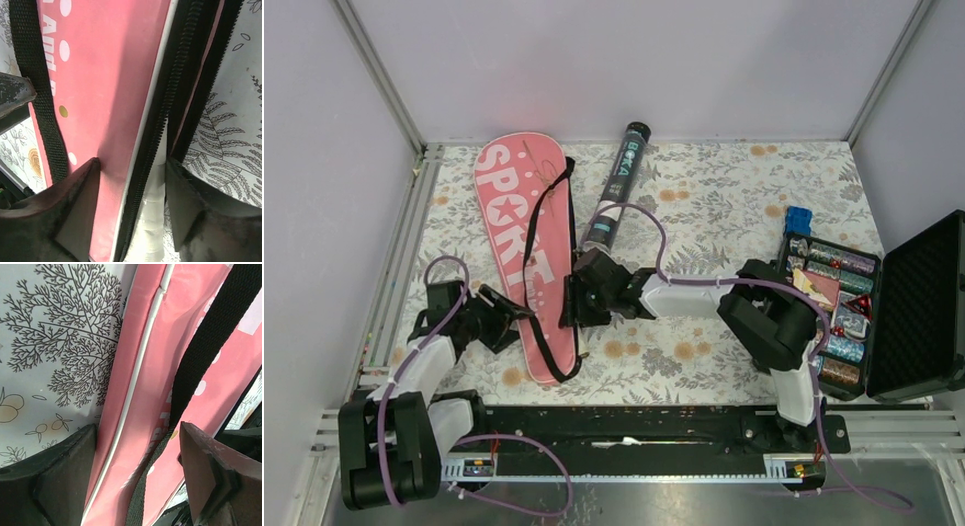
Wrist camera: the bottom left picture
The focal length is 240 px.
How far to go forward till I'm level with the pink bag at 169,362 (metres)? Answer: 0.02 metres from the fingertips.
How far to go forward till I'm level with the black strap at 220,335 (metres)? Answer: 0.03 metres from the fingertips.
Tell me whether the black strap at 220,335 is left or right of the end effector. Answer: Right, judging by the image.
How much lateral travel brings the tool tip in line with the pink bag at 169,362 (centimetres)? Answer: Looks like 2 centimetres to the right.
